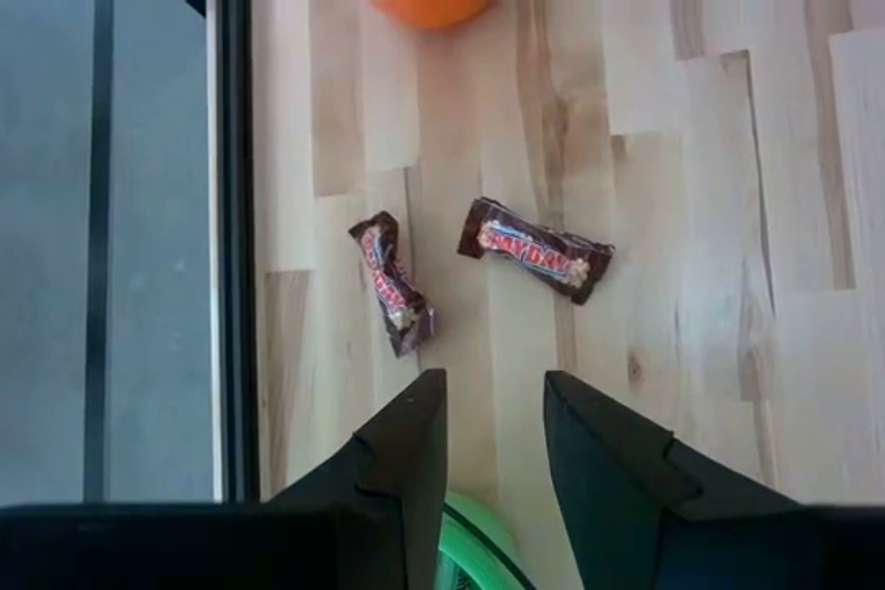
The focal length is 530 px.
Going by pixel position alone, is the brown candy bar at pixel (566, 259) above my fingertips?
yes
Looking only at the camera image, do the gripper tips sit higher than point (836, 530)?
yes
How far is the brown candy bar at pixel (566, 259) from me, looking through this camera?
33.3 centimetres
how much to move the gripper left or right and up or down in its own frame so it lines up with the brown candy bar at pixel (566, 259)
right 6.3 centimetres; down 3.5 centimetres
